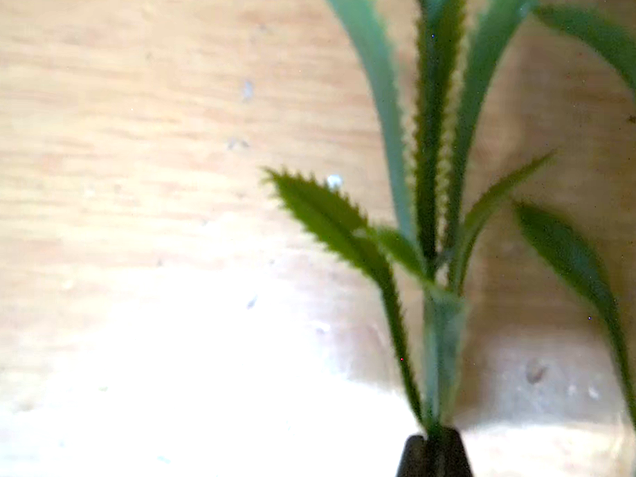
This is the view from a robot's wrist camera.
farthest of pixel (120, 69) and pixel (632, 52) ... pixel (120, 69)
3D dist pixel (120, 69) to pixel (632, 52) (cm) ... 10
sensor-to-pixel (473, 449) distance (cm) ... 10
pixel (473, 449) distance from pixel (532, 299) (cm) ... 4
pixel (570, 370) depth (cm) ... 9
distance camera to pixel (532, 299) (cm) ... 9
